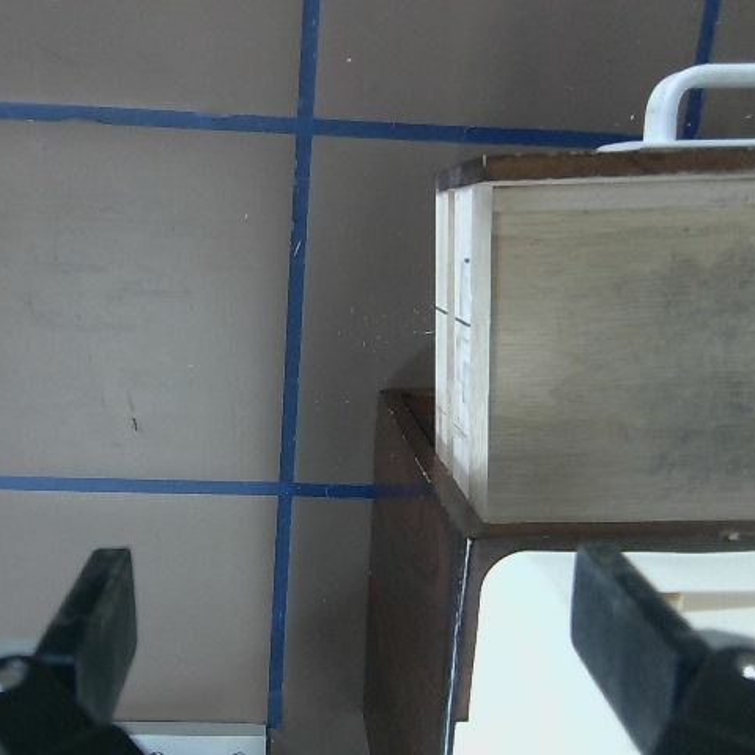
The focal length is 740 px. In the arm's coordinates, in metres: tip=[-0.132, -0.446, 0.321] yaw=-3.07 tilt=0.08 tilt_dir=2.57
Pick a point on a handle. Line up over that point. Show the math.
Handle: pixel (713, 74)
Spot straight below the gripper: (296, 310)
Gap right in the image: about 0.164 m
Gap up in the image: about 0.119 m
Image right, in the arm's axes = (cos(yaw), sin(yaw)) = (cos(-3.07), sin(-3.07)) = (-0.997, -0.072)
Image up, in the arm's axes = (-sin(yaw), cos(yaw)) = (0.072, -0.997)
Move = gap right * image right + gap up * image up = 0.164 * (-0.997, -0.072) + 0.119 * (0.072, -0.997) = (-0.155, -0.130) m
Goal = tip + move = (-0.132, -0.446) + (-0.155, -0.130) = (-0.287, -0.576) m
Distance to move = sqrt((-0.155)^2 + (-0.130)^2) = 0.202 m
Lined up to begin with (within 0.02 m)? 0.202 >= 0.02, so no
